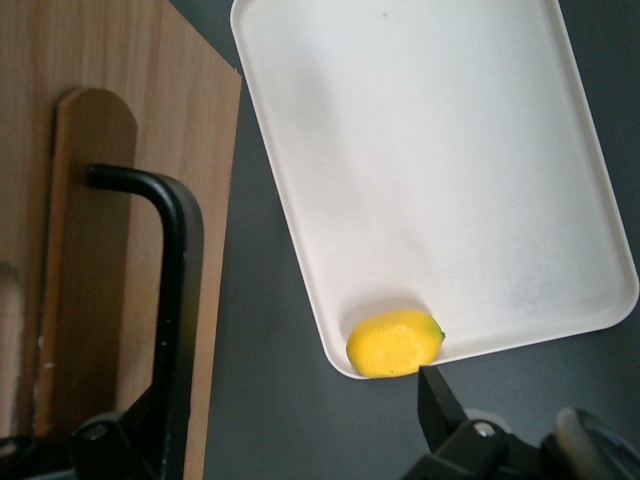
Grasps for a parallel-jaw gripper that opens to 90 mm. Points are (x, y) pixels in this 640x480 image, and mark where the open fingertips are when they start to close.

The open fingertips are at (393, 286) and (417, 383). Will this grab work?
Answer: Yes

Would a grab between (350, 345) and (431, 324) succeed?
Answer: No

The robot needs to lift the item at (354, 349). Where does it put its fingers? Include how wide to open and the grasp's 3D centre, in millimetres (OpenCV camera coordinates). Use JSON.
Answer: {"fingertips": [[377, 290], [410, 384]], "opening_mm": 90, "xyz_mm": [62, 86, 343]}

